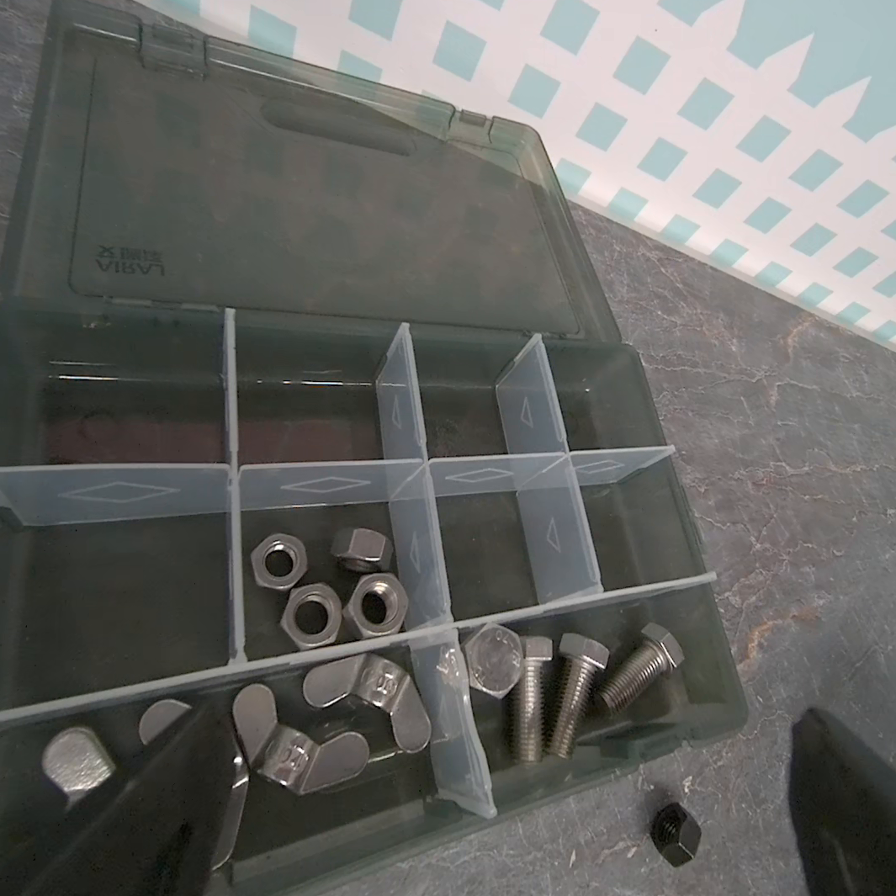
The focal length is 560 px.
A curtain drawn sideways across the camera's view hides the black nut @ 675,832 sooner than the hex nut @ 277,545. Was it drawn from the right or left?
right
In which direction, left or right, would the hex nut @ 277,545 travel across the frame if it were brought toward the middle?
right
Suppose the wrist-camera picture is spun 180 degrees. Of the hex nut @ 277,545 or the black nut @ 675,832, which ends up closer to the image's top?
the black nut
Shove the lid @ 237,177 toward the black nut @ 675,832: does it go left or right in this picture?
right
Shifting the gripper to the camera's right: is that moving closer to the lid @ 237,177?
no
